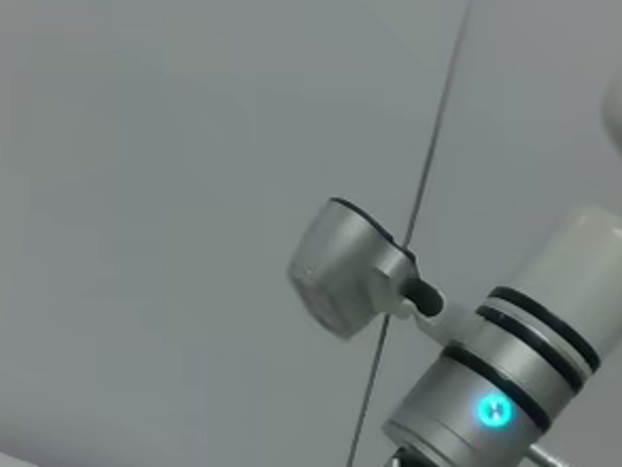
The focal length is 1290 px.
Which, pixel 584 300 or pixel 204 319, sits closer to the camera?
pixel 584 300

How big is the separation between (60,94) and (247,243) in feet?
0.592

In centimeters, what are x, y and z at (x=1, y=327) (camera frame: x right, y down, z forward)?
(-23.2, 7.0, 95.3)

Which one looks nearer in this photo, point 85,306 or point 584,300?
point 584,300

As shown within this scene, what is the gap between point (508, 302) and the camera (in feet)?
1.805

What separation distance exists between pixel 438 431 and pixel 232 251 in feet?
1.343

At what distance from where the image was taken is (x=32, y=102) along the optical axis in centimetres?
95.1

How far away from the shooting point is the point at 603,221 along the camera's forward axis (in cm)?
56.3

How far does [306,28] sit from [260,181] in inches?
4.29

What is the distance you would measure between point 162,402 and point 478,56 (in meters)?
0.322

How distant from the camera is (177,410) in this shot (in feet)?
3.019

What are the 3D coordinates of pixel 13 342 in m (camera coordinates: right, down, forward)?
(-0.222, 0.082, 0.951)

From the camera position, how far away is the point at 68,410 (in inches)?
36.97

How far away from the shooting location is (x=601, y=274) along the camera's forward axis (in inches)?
21.61

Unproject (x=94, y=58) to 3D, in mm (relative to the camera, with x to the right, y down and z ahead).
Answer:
(-157, -128, 942)

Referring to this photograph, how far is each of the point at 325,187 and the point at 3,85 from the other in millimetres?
258

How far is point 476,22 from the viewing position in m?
0.886

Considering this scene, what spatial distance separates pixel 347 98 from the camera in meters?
0.902

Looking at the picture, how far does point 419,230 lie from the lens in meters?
0.887

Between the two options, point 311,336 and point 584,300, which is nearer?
point 584,300

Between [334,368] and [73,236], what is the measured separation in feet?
0.711
